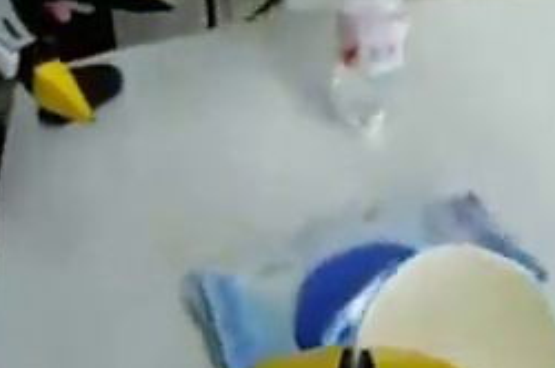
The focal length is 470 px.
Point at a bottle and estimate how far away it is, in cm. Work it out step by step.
Position in the image: (374, 23)
Edges: (337, 25), (406, 31)
Span in the image = √((406 − 337)² + (31 − 25)²) = 69 px
Physical span ≈ 5.6 cm
Depth = focal length × physical span ÷ span in the image = 470 × 5.6 ÷ 69 = 38.1 cm
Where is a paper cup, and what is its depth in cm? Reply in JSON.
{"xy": [462, 304], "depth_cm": 13.0}
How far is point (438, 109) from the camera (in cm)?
46.4
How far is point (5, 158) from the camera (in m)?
0.372
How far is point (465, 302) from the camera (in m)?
0.131
